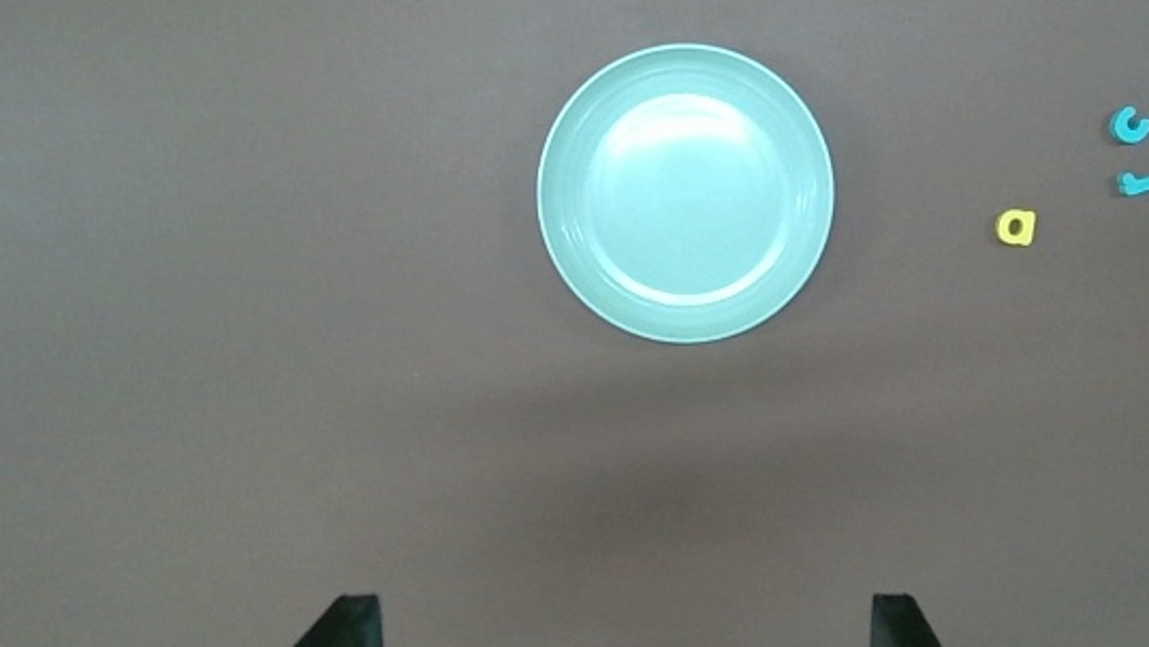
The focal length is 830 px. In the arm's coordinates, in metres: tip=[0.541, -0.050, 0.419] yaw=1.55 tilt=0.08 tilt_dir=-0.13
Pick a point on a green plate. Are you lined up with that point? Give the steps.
Green plate: pixel (686, 195)
Where the gripper would land: (671, 289)
Error right in the picture ≈ 0.012 m
Error up in the picture ≈ 0.065 m
Picture right, in the arm's axes = (cos(yaw), sin(yaw)) = (cos(1.55), sin(1.55)) = (0.021, 1.000)
Picture up, in the arm's axes = (-sin(yaw), cos(yaw)) = (-1.000, 0.021)
Move = error right × picture right + error up × picture up = 0.012 × (0.021, 1.000) + 0.065 × (-1.000, 0.021) = (-0.065, 0.013) m
Target = tip + move = (0.541, -0.050) + (-0.065, 0.013) = (0.476, -0.037) m
Length of the move = √((-0.065)² + 0.013²) = 0.066 m
Lined up (within 0.02 m)? 0.066 ≥ 0.02, so no
